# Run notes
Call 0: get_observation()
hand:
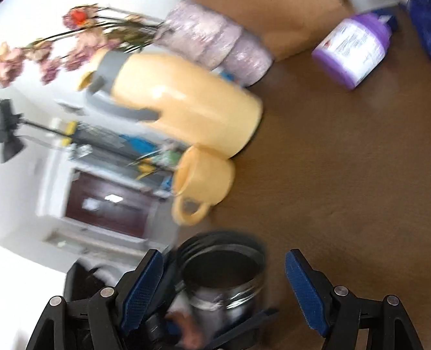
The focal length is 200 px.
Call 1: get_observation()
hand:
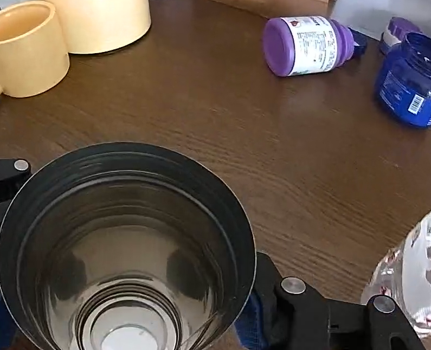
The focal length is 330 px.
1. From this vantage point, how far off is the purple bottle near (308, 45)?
The picture puts the purple bottle near (308, 45) at a depth of 31.3 cm.
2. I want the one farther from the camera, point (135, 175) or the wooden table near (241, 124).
Ranking point (135, 175) and the wooden table near (241, 124) by depth, the farther comes out as the wooden table near (241, 124).
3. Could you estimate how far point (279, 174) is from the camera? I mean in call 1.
The picture puts point (279, 174) at a depth of 27.8 cm.
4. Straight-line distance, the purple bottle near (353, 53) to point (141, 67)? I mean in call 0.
Measured point to point, the purple bottle near (353, 53) and point (141, 67) are 28.0 cm apart.
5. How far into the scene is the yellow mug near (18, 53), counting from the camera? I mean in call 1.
Looking through the camera, the yellow mug near (18, 53) is about 26.8 cm away.
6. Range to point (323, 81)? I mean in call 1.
Along the camera's viewing axis, point (323, 81) is 35.7 cm out.
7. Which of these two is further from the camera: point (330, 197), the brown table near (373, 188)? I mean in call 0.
Of the pair point (330, 197) and the brown table near (373, 188), the one farther out is point (330, 197).
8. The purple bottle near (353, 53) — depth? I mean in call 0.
The purple bottle near (353, 53) has a depth from the camera of 13.5 cm.
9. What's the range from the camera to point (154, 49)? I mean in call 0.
Point (154, 49) sits 51.7 cm from the camera.
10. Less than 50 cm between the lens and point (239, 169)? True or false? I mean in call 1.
true
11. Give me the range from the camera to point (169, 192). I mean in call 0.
Point (169, 192) has a depth from the camera of 302.2 cm.
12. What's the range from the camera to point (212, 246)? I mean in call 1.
The camera sees point (212, 246) at a depth of 10.8 cm.
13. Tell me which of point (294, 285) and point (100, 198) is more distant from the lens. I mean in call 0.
Between point (100, 198) and point (294, 285), the one that lies farther from the camera is point (100, 198).
